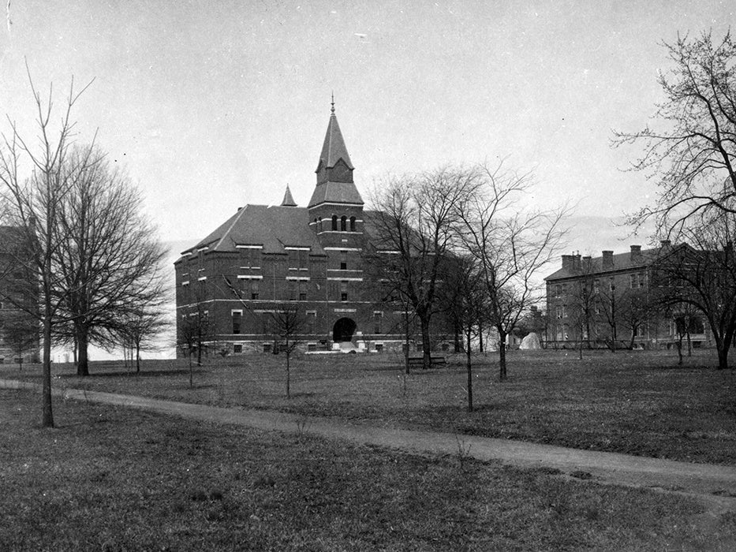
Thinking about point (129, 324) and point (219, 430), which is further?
point (129, 324)

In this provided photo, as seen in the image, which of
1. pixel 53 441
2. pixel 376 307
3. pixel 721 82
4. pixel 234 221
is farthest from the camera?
pixel 234 221

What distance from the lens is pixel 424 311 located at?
40.6 metres

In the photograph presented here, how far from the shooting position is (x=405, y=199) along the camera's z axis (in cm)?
4326

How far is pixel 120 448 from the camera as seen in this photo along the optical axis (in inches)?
518

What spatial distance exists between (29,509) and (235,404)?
13.5 m

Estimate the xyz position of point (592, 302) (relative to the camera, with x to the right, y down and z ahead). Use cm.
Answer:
(2498, 295, 7981)

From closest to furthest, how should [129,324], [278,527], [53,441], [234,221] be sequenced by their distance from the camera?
[278,527] → [53,441] → [129,324] → [234,221]

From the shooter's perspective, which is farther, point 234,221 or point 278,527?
point 234,221

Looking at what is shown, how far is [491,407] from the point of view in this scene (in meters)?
19.7

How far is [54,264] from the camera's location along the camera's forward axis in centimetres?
3732

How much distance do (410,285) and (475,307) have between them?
15.7 m

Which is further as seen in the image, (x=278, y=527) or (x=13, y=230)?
(x=13, y=230)

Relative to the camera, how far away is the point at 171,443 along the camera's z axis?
13809 millimetres

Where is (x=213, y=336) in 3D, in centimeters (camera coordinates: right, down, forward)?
(-1287, 502, 5941)

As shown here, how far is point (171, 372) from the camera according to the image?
42.1 m

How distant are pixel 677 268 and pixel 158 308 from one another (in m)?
27.9

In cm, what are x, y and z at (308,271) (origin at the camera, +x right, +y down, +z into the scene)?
(-656, -48, 7916)

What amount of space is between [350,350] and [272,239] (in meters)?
15.0

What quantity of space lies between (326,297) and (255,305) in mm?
8332

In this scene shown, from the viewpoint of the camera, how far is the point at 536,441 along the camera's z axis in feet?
47.1

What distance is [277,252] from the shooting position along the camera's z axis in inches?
3052

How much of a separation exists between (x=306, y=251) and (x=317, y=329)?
8632 millimetres
